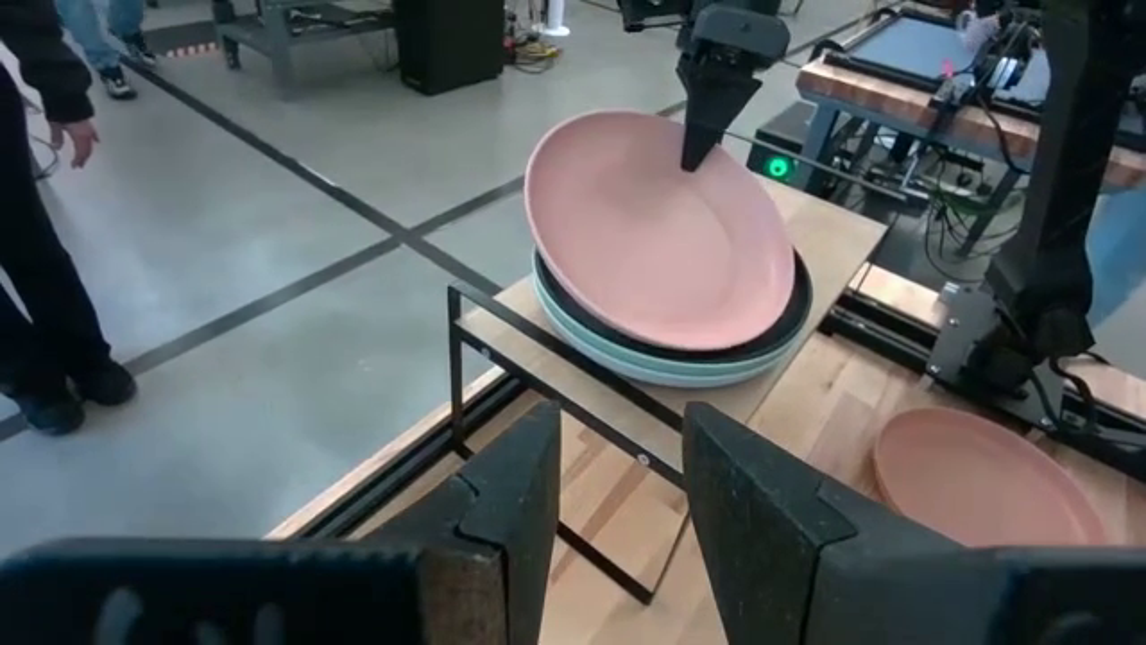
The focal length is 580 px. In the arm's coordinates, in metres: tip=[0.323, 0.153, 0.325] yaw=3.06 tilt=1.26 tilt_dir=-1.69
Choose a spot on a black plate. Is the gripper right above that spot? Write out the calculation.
Black plate: pixel (795, 314)
Going straight down, the gripper lands: below the image
Offset right in the image ≈ 0.152 m
Offset up in the image ≈ 0.240 m
Image right, in the arm's axes = (cos(yaw), sin(yaw)) = (cos(3.06), sin(3.06)) = (-0.997, 0.082)
Image up, in the arm's axes = (-sin(yaw), cos(yaw)) = (-0.082, -0.997)
Move = offset right × image right + offset up × image up = 0.152 × (-0.997, 0.082) + 0.240 × (-0.082, -0.997) = (-0.171, -0.227) m
Goal = tip + move = (0.323, 0.153) + (-0.171, -0.227) = (0.152, -0.074) m
Distance to move = √((-0.171)² + (-0.227)²) = 0.284 m
Lined up (within 0.02 m)? 0.284 ≥ 0.02, so no
